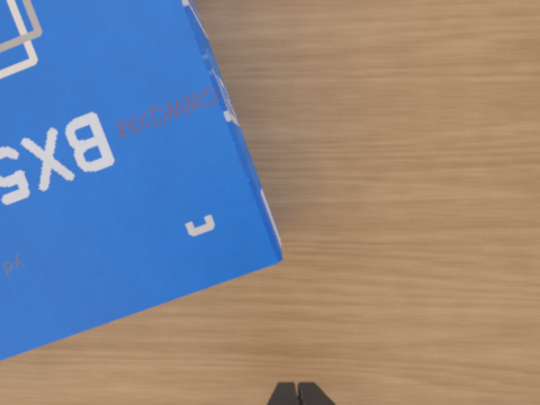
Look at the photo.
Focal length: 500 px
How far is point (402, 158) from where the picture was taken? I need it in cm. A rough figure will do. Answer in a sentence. The range from the camera to point (402, 158) is 13 centimetres.
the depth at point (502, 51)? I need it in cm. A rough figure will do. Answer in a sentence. The camera is separated from point (502, 51) by 13 centimetres.
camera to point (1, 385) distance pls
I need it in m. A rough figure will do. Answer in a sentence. Point (1, 385) lies at roughly 0.13 metres from the camera.
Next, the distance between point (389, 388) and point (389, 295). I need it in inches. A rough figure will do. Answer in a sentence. The distance from point (389, 388) to point (389, 295) is 1 inch.
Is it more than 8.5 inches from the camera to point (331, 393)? No.
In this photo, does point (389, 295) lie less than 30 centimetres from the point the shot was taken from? Yes.
